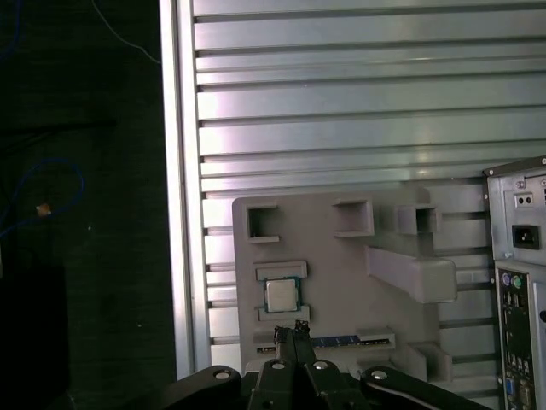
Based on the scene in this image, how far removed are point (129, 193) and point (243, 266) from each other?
0.985 m

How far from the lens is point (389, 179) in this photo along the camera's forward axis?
378 millimetres

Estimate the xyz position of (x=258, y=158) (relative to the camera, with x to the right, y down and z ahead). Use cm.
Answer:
(-1.7, -5.6, 37.7)

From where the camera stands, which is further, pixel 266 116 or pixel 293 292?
pixel 266 116

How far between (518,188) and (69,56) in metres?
1.439

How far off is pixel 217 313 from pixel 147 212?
36.80 inches

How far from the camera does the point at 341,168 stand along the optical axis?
378mm

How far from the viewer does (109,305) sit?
1195 millimetres

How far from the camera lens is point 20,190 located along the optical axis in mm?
1199

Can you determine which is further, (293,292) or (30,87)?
(30,87)

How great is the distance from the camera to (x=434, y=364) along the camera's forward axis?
34.4 cm

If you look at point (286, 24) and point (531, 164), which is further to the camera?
point (286, 24)

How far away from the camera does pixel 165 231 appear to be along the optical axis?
3.971ft

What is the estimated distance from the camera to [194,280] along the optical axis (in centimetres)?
36.9

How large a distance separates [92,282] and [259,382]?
1291 mm

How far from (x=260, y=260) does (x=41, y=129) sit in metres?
1.070

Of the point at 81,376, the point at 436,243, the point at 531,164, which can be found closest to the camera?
the point at 531,164

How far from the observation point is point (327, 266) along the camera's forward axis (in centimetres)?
36.6

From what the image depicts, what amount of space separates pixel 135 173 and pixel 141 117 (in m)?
0.207

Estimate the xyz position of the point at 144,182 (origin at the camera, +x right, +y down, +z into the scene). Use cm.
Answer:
(-46.5, -9.7, 121.4)

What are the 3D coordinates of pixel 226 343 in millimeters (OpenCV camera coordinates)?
(-51, 148, 369)

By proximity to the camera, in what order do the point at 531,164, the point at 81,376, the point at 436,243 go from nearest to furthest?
the point at 531,164 < the point at 436,243 < the point at 81,376

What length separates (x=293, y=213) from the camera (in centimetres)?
36.7
